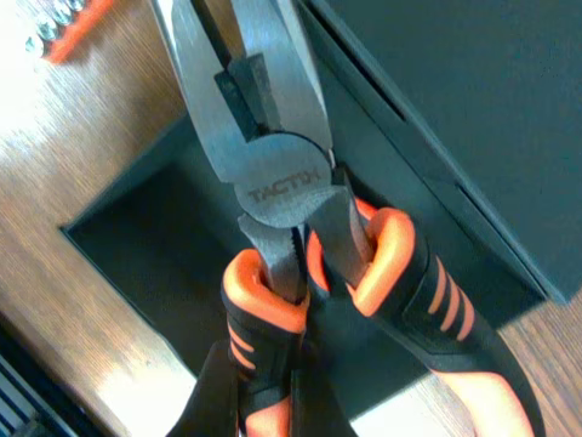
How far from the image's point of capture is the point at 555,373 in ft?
0.971

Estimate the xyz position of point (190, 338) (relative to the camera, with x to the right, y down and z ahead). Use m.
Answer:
(-0.065, 0.077, 0.250)

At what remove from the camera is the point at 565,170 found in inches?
7.92

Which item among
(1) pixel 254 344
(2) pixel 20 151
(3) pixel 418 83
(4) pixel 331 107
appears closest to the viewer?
(1) pixel 254 344

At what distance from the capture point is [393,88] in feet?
0.613

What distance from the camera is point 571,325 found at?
0.943 ft

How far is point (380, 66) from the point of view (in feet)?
0.607

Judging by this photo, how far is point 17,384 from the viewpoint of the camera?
32.5cm

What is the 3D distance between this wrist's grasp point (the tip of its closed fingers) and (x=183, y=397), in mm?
276

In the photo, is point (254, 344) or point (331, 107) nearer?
point (254, 344)

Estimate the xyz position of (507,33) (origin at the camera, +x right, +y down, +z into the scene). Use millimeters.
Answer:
(105, -91, 198)

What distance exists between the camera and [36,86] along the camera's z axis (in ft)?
0.918

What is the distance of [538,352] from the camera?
294 mm

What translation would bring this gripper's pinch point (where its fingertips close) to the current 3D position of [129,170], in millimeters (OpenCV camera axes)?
(-81, -60, 112)

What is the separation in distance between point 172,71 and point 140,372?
0.246 m

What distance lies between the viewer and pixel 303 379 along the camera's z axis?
73 mm

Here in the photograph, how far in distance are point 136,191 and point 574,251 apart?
0.870 feet

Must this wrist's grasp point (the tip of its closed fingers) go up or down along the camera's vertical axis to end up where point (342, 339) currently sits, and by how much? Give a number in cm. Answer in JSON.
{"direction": "down", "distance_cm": 5.7}

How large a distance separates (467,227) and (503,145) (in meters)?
0.075

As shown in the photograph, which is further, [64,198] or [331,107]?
[64,198]

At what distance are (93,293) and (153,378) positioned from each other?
8.8cm

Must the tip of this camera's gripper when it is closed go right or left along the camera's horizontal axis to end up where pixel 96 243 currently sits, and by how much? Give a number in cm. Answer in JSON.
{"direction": "left", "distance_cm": 11.3}

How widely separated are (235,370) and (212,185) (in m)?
0.220

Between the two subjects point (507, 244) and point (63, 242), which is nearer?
point (507, 244)

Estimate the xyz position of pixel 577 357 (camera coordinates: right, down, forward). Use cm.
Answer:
(20.3, 9.9, 29.2)

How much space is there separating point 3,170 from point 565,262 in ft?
1.253

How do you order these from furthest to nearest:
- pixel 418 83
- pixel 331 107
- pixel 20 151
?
pixel 20 151
pixel 331 107
pixel 418 83
